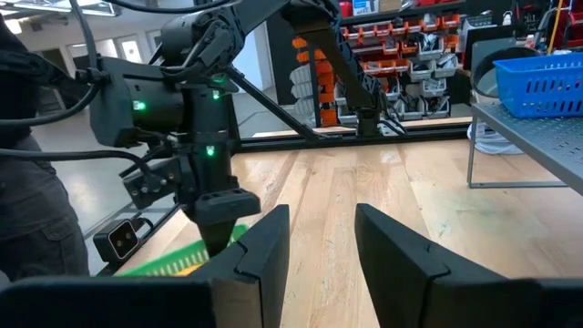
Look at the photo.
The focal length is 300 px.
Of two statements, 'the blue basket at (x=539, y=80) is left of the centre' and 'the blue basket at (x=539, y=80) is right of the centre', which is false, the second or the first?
The first.
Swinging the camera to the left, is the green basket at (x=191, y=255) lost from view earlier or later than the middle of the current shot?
Later.
